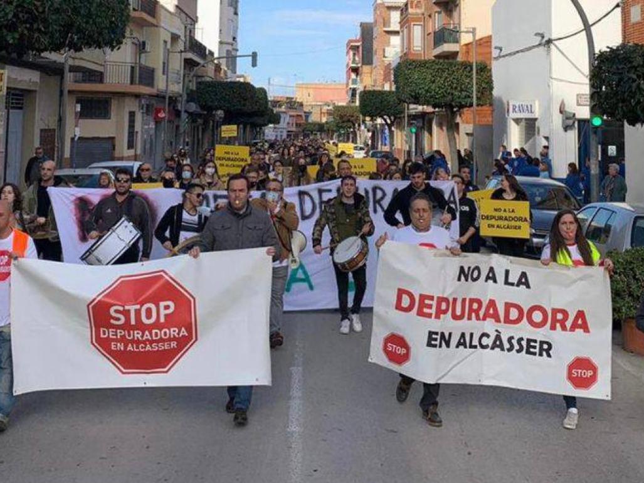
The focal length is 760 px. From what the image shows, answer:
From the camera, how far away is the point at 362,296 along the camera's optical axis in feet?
30.0

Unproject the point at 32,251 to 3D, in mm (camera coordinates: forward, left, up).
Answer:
(5938, 2268, -81)

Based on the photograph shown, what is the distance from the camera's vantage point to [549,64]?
2944cm

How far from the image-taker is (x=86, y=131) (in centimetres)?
3547

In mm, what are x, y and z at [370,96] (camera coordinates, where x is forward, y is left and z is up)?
(62065, -3961, 11717)

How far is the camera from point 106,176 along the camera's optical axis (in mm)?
12374

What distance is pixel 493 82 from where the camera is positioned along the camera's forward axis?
37.8 metres

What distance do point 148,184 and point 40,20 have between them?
3023 mm

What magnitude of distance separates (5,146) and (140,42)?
59.4 feet

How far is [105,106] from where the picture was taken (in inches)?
1429

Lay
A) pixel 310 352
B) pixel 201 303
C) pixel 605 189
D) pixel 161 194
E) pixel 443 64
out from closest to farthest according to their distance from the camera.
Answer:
pixel 201 303
pixel 310 352
pixel 161 194
pixel 605 189
pixel 443 64

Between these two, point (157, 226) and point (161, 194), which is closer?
point (157, 226)

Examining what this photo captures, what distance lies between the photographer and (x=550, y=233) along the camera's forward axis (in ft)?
21.2

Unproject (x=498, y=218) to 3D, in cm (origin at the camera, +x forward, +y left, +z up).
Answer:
(1063, -245, 32)

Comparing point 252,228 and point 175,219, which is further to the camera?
point 175,219

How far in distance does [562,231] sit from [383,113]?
56.0 m

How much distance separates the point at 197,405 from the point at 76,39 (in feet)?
28.8

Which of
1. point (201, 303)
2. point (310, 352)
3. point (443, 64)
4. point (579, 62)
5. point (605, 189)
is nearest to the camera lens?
point (201, 303)

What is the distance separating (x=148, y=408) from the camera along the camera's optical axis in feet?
20.3

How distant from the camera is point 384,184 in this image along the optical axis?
11.1 meters

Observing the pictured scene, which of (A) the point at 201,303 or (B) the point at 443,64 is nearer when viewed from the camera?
(A) the point at 201,303

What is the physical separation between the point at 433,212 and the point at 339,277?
5.41ft

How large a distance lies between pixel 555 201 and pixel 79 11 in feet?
32.5
